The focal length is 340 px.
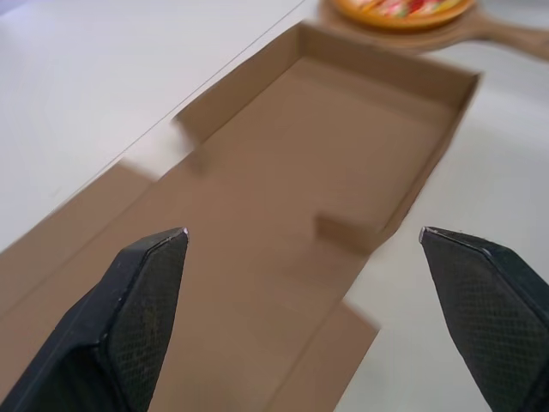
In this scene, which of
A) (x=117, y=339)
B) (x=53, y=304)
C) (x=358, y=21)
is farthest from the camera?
(x=358, y=21)

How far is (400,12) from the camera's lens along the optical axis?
0.381 m

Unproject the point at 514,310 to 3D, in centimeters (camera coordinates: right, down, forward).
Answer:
(4.5, 1.9, 6.3)

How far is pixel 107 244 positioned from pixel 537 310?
266mm

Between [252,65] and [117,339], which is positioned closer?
[117,339]

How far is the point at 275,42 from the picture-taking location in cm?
33.8

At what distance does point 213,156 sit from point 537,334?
27.3 cm

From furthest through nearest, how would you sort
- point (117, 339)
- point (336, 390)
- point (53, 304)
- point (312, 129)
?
point (312, 129) → point (53, 304) → point (336, 390) → point (117, 339)

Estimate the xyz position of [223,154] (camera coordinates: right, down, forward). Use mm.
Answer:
(-47, -47, 304)

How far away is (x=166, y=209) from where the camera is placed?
275 mm

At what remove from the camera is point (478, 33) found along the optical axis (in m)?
0.372

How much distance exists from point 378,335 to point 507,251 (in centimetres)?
14.5

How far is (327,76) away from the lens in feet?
1.175

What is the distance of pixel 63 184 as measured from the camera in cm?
29.4

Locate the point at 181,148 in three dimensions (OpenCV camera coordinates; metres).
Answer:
(-0.086, -0.054, 0.308)

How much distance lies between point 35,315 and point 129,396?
222 mm

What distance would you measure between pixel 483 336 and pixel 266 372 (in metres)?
0.148

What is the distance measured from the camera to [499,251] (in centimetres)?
7.3

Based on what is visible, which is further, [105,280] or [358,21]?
[358,21]

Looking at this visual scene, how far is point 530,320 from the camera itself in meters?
0.059

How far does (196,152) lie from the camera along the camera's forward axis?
0.307 m

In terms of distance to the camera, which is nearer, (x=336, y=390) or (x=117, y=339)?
(x=117, y=339)

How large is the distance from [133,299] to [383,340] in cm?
17.3
